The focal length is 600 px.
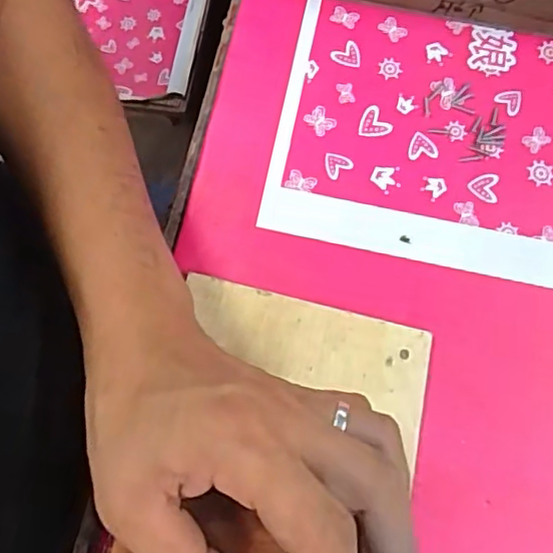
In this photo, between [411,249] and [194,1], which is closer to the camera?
[411,249]

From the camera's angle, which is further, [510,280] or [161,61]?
[161,61]

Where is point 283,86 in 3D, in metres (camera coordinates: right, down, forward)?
(0.004, -0.129, 0.392)

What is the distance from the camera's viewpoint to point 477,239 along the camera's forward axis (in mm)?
374

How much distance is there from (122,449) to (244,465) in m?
0.05

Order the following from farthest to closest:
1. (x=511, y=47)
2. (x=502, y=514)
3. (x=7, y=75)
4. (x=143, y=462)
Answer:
(x=511, y=47) > (x=502, y=514) > (x=7, y=75) > (x=143, y=462)

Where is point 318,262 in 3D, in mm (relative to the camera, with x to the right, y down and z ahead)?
(25, -11, 372)

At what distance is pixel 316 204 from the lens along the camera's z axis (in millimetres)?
378

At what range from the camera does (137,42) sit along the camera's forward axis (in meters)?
0.66

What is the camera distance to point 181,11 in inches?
26.13

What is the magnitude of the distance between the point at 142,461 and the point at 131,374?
32mm

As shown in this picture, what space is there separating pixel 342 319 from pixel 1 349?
180 mm

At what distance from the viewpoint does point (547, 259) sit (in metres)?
0.37

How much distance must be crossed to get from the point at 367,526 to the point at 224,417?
0.07m

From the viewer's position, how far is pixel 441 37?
1.288 feet

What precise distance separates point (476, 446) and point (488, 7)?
26.8 centimetres

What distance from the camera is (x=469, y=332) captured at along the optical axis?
366 mm

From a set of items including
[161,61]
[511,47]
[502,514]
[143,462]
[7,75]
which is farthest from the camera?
[161,61]

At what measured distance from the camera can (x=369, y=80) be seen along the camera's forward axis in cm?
39.0

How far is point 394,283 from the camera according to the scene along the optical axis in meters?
0.37

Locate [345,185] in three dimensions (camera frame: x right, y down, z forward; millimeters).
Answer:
(44, -59, 380)

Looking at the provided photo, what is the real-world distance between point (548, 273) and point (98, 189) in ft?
0.87

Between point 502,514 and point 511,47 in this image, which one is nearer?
point 502,514
